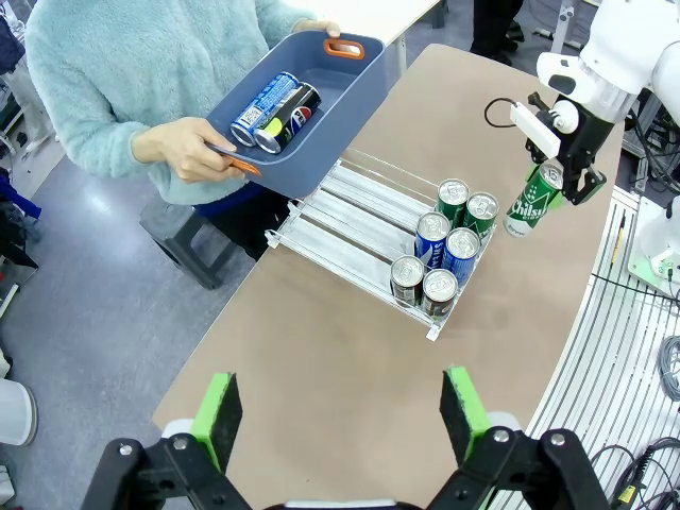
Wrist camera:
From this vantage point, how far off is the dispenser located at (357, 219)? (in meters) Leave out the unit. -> 0.756
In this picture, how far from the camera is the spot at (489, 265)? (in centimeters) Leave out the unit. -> 68.1
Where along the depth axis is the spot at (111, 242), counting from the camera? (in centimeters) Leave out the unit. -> 201.5
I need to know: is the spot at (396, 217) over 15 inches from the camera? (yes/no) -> Yes
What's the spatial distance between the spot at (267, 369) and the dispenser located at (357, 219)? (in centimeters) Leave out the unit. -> 33.7
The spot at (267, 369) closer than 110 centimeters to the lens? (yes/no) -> Yes
